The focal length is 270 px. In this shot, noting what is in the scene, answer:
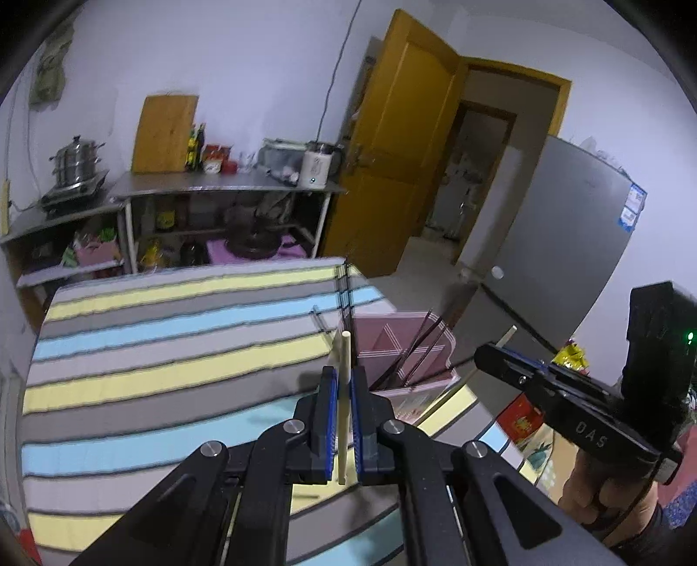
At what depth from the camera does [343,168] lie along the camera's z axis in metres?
1.36

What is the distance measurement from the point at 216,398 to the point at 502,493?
1.159ft

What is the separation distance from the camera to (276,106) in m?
1.22

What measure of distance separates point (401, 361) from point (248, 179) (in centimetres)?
121.7

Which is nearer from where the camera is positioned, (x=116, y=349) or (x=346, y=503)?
(x=346, y=503)

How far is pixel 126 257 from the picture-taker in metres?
0.89

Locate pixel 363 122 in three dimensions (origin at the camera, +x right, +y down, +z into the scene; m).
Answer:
(0.102, -1.011, 1.242)

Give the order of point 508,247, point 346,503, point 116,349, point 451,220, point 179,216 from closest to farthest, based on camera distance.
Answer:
point 346,503, point 116,349, point 508,247, point 179,216, point 451,220

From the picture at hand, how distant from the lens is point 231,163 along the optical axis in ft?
3.98

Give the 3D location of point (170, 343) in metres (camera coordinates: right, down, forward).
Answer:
(-0.277, 0.063, 0.357)

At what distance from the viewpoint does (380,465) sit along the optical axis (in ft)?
0.22

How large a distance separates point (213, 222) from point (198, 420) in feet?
4.43

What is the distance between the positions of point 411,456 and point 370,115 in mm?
1605

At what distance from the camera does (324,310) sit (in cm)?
53.4

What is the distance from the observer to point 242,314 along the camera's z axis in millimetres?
459

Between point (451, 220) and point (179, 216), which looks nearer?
point (179, 216)

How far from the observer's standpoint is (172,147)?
99.1 cm

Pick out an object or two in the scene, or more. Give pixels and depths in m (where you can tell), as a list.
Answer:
- utensil holder (440, 379)
- pale wooden chopstick (343, 392): 0.114 m
